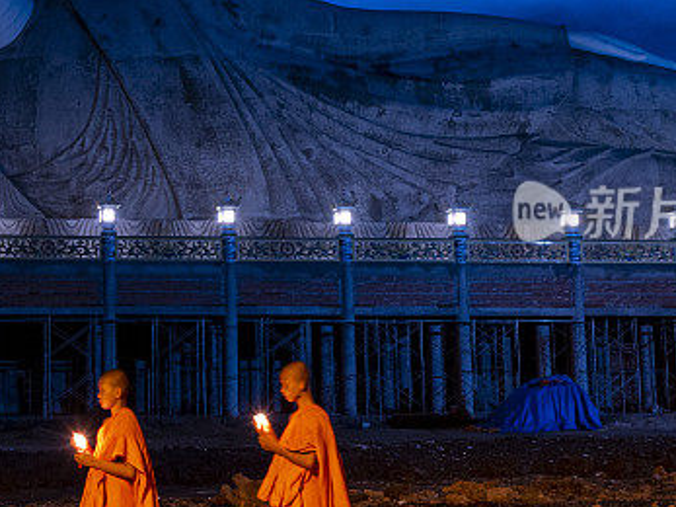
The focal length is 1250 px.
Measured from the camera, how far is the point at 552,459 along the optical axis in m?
20.6

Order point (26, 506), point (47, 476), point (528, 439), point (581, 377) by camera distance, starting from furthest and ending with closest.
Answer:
point (581, 377) > point (528, 439) > point (47, 476) > point (26, 506)

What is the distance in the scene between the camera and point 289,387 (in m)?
6.85

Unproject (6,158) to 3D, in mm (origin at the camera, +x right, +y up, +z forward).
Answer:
(-8908, 2545, 32865)

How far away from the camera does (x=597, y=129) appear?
3549 cm

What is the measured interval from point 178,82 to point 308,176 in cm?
435

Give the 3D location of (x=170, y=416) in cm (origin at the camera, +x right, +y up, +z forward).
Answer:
(-386, -376, 2871)

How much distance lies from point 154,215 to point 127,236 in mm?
3588

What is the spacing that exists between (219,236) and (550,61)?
11529 millimetres

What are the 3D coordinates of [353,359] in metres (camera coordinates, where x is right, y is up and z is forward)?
(0.34, -2.53, 30.33)

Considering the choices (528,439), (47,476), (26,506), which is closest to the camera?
(26,506)

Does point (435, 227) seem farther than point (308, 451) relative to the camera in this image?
Yes

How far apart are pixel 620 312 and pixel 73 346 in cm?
1406

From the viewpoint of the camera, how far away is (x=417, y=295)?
30949mm

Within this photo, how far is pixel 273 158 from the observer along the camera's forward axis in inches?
1331

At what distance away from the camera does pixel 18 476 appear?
54.8ft

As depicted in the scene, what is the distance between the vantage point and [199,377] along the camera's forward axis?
3111 cm

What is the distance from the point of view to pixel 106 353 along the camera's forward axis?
28.5 metres

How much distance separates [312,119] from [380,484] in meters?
19.2

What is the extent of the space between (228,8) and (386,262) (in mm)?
9102

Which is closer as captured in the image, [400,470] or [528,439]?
[400,470]

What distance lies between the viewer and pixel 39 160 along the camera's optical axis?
108ft

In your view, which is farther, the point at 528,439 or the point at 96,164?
the point at 96,164
